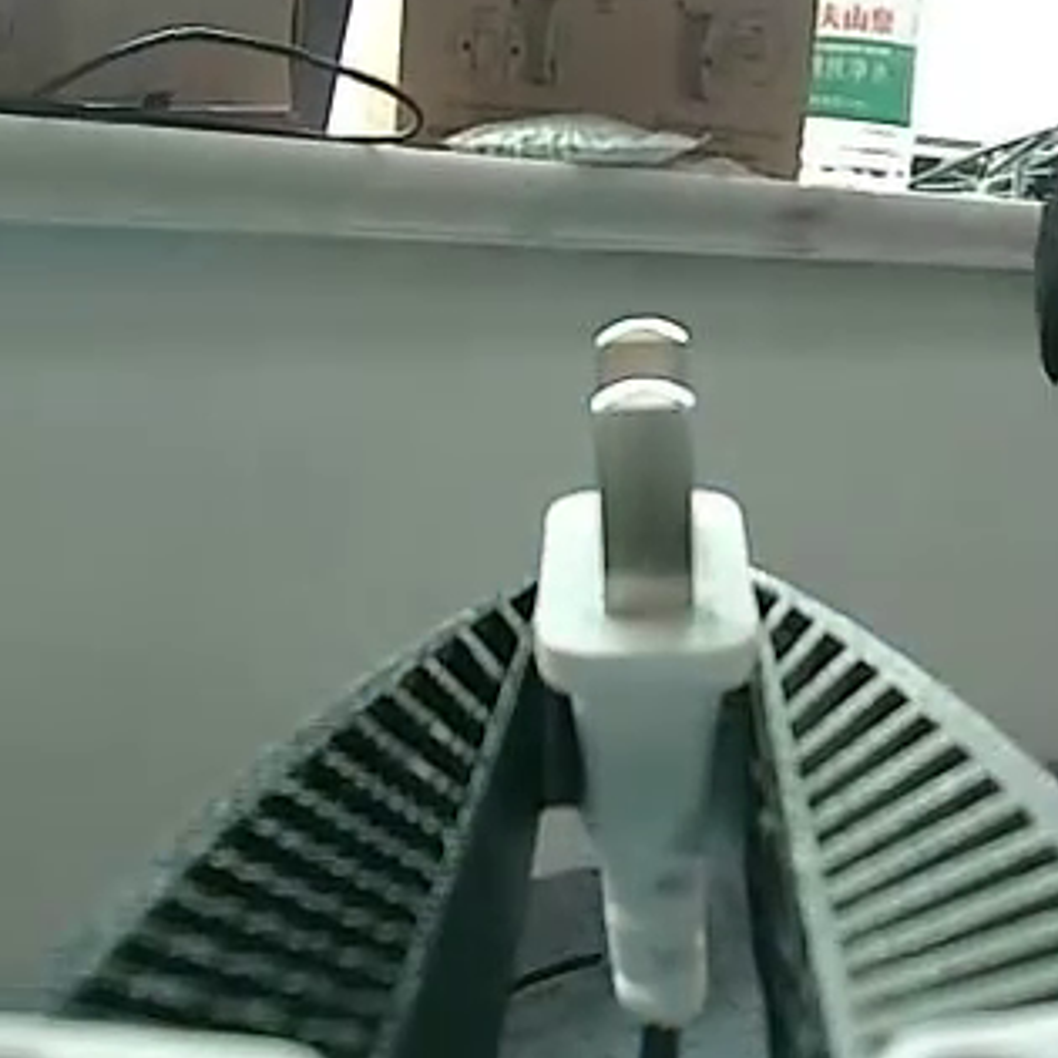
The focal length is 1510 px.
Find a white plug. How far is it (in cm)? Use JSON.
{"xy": [643, 582], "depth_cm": 11.6}
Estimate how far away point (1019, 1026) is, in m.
0.076
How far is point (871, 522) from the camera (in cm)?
63.1
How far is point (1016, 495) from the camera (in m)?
0.677
